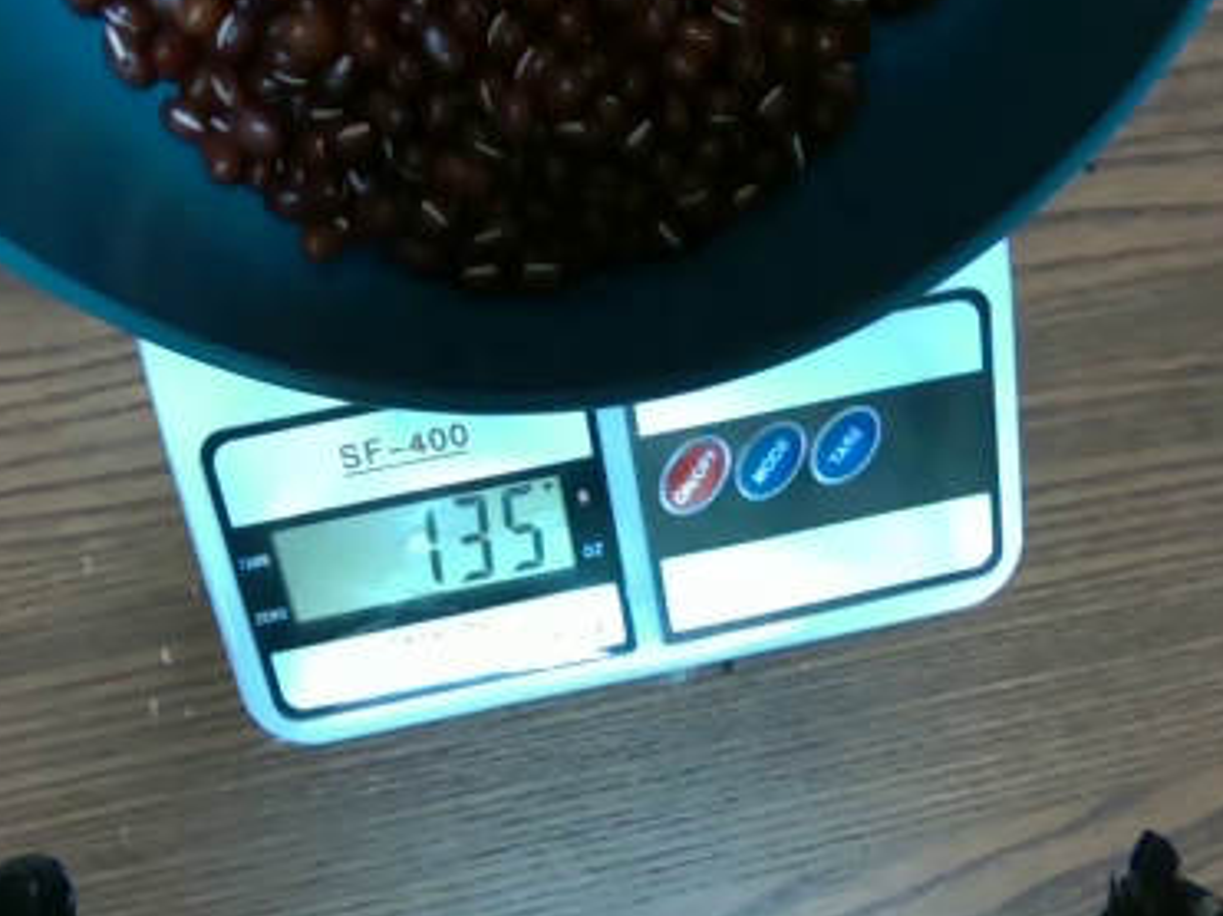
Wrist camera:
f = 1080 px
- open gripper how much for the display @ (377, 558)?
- 18 mm
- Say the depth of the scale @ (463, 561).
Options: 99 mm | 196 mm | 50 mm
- 196 mm
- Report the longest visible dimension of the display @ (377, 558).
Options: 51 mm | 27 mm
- 51 mm
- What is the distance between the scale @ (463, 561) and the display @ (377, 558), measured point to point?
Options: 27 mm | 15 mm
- 15 mm
